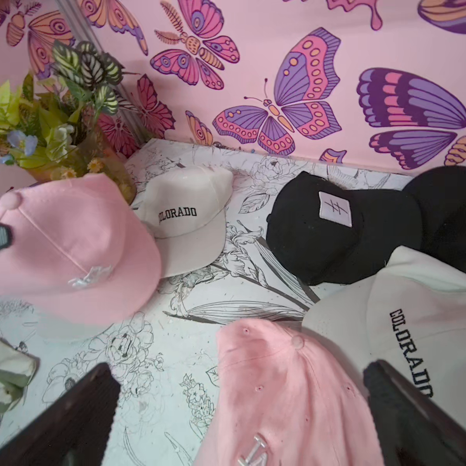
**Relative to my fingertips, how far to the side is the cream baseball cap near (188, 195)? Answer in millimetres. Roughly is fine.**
left 93 mm

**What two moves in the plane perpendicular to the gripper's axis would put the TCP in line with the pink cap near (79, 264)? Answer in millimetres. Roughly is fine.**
left 157 mm, down 55 mm

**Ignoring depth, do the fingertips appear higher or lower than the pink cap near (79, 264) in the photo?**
lower

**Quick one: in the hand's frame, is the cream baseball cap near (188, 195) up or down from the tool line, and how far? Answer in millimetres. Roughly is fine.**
down 66 mm

